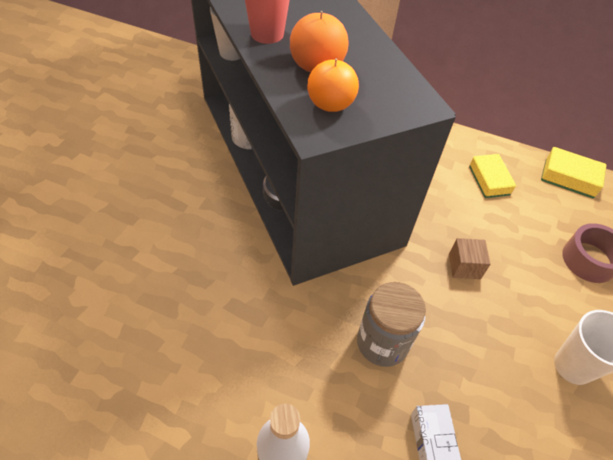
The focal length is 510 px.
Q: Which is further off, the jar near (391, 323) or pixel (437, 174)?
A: pixel (437, 174)
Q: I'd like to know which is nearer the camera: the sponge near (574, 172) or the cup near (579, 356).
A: the cup
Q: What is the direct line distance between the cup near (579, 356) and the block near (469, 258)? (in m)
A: 0.215 m
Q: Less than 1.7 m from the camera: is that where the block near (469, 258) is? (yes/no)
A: yes
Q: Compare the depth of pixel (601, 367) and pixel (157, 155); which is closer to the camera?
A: pixel (601, 367)
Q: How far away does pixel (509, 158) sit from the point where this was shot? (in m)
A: 1.069 m
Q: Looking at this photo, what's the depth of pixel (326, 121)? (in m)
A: 0.658 m
